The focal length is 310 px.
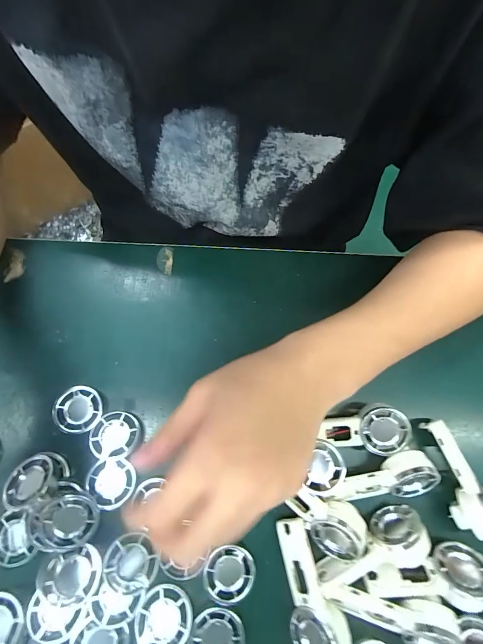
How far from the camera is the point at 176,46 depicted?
19.3cm

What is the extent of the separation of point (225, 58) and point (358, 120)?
0.10 m

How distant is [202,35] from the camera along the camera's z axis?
18.5 centimetres

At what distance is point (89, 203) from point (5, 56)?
1089 mm

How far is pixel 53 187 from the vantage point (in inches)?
43.75

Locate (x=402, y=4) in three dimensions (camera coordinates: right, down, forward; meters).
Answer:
(0.081, -0.160, 0.158)

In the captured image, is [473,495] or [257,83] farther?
[473,495]

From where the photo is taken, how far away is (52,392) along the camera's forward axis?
280 mm

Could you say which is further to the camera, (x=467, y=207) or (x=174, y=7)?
(x=467, y=207)

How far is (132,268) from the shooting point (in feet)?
1.04

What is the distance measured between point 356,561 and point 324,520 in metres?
0.04

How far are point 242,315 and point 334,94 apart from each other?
191mm

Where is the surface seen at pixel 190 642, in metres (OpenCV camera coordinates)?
(-0.037, 0.230, 0.226)

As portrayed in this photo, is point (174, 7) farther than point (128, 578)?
No

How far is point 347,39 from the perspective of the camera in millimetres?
175

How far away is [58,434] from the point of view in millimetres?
275

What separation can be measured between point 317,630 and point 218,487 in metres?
0.16

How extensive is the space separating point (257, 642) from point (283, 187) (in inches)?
15.01

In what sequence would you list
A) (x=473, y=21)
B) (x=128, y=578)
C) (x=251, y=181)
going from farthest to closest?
1. (x=251, y=181)
2. (x=128, y=578)
3. (x=473, y=21)

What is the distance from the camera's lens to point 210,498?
16.1cm

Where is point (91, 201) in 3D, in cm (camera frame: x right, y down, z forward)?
(-56.9, -45.9, 119.4)

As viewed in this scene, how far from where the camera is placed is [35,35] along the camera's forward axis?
0.19m

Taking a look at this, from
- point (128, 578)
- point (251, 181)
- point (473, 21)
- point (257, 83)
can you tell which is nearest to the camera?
point (473, 21)
